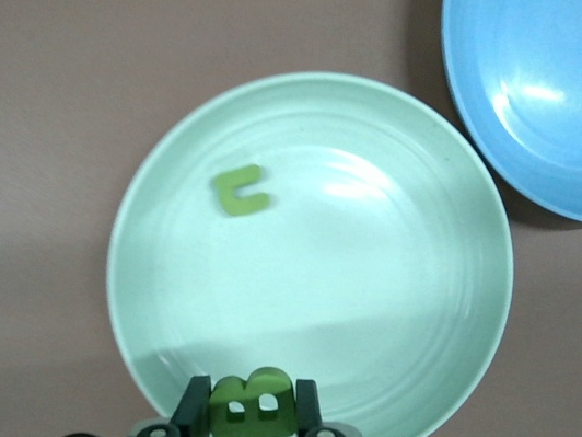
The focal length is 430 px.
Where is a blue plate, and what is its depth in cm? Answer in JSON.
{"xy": [534, 57], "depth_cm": 22.3}
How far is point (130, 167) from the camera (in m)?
0.220
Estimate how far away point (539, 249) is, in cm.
24.4
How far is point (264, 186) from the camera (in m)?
0.219
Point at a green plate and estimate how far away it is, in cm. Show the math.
Pixel: (311, 230)
Edges: (116, 221), (511, 286)
Size in pixels = √((511 - 116)² + (286 - 221)²) = 400 px
True size ≈ 19.3 cm
Distance = focal length · true size / size in pixels = 430 · 19.3 / 400 = 20.7 cm
